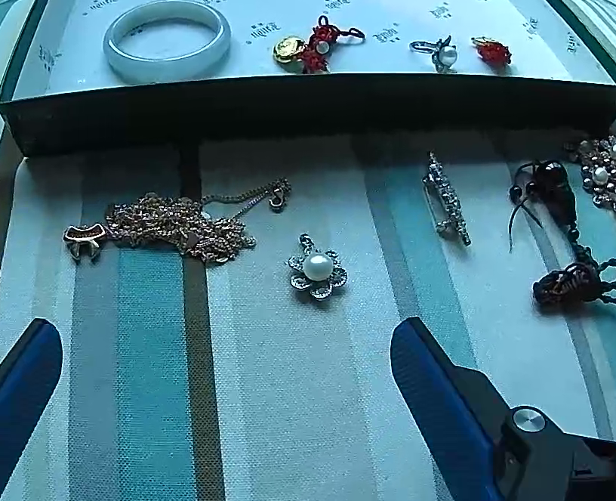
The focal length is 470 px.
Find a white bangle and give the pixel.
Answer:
(167, 41)

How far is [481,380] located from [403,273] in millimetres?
86

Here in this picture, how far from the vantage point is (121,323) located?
0.15m

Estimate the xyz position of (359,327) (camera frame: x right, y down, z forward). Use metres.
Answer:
(0.019, 0.027, 0.163)

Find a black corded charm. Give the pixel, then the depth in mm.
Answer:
(553,188), 196 mm

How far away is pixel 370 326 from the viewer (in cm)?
16.4

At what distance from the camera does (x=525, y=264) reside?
186 millimetres

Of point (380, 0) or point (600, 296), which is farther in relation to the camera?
point (380, 0)

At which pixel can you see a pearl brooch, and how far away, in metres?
(608, 171), 0.210 metres

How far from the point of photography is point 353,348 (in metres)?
0.16

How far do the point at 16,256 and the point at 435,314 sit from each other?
16.3cm

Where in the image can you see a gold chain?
(182, 223)

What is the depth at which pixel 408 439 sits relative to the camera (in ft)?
0.48

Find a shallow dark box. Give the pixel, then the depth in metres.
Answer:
(303, 112), 0.189 metres

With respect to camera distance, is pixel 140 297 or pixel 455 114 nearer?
pixel 140 297

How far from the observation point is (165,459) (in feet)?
0.43

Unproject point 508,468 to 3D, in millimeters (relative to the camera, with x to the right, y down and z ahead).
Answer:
(38, 39, 72)

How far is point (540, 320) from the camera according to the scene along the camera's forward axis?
0.17 metres

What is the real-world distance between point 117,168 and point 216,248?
0.195ft

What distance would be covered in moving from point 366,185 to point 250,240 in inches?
2.21

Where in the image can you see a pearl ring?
(438,53)

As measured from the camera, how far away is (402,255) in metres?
0.18

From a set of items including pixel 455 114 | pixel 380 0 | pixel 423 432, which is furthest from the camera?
pixel 380 0
